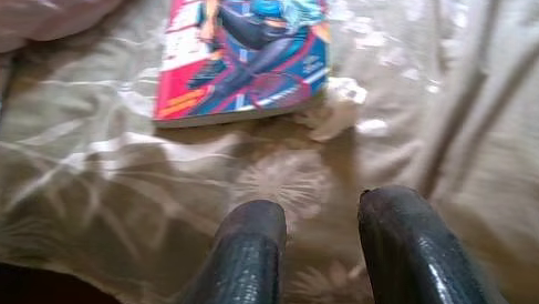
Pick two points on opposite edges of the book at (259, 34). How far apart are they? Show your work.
Physical span ≈ 15.3 cm
Endpoints: (165, 39), (328, 31)
Span in pixels = √((328 - 165)² + (39 - 31)²) = 163 px
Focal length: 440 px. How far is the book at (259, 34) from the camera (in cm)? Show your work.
Distance from the camera = focal length · physical span / span in pixels = 440 · 15.3 / 163 = 41.3 cm
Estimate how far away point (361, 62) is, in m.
0.399
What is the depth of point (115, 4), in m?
0.438
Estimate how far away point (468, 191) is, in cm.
34.9
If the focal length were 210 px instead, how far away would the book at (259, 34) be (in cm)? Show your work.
Distance from the camera = focal length · physical span / span in pixels = 210 · 15.3 / 163 = 19.7 cm
